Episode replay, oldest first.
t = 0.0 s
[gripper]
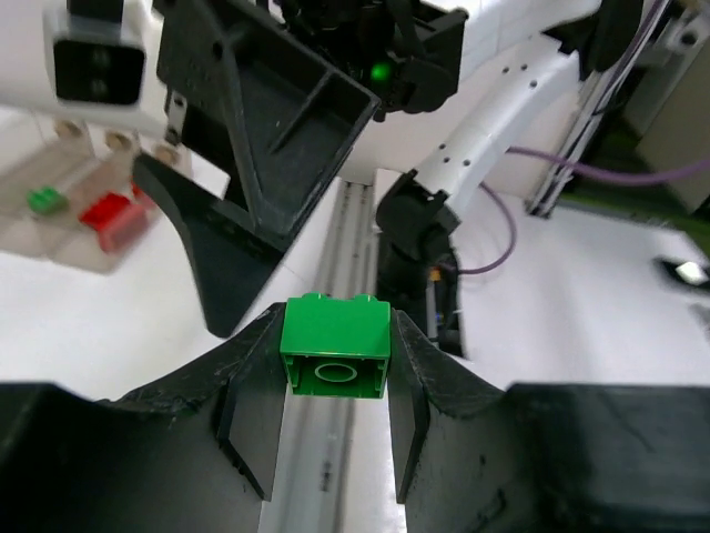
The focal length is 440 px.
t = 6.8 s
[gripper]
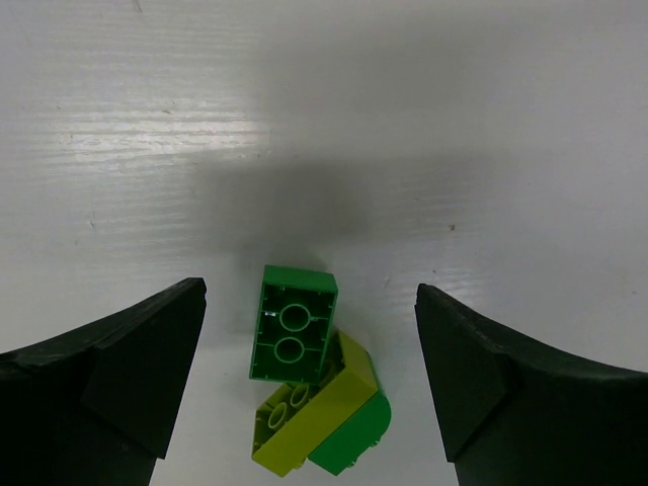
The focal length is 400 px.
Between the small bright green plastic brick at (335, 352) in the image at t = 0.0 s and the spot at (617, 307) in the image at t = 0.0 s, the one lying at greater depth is the spot at (617, 307) in the image at t = 0.0 s.
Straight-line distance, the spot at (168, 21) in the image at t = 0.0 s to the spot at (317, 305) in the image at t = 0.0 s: 14 cm.
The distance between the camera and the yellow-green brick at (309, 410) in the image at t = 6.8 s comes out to 17 cm.
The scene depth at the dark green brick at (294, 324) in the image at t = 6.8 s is 17 cm.
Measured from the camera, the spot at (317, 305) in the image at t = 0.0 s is 13 cm away.
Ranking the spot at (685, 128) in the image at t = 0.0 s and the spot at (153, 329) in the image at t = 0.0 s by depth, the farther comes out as the spot at (685, 128) in the image at t = 0.0 s.
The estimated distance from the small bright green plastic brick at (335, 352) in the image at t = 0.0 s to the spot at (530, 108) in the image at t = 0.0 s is 41 cm.
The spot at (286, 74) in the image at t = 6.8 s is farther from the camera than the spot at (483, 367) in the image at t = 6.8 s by 7 cm.
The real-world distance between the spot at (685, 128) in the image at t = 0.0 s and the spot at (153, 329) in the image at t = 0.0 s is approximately 388 cm.
